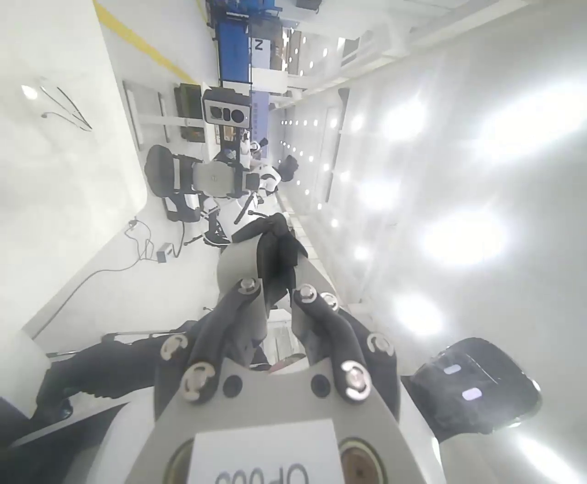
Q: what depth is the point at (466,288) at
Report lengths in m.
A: around 3.93 metres
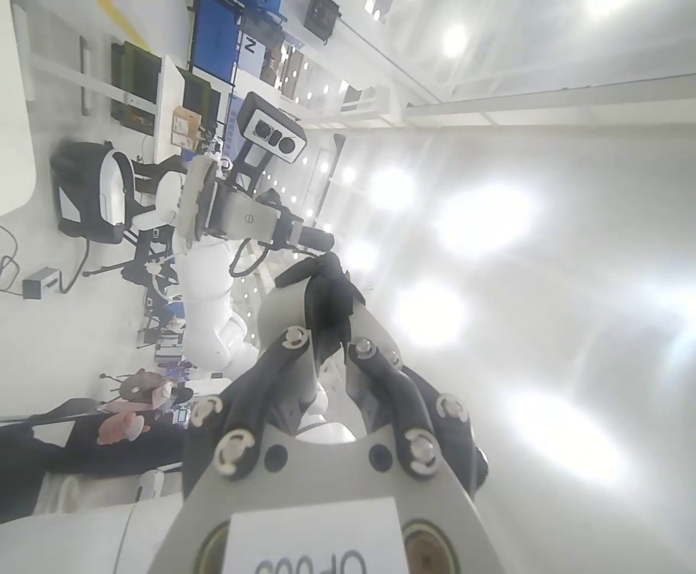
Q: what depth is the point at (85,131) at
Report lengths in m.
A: around 1.94 metres
